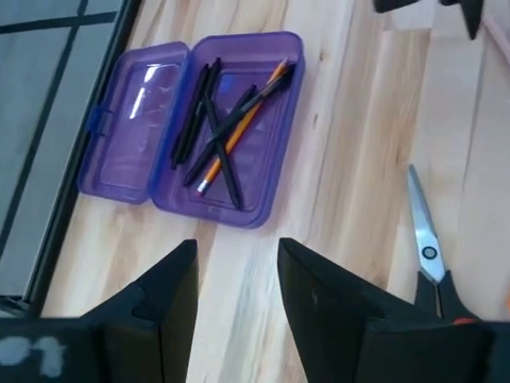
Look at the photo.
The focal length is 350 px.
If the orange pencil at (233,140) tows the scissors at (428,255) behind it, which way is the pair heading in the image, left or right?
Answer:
left
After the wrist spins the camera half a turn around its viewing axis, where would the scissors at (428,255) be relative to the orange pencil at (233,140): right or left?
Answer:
left
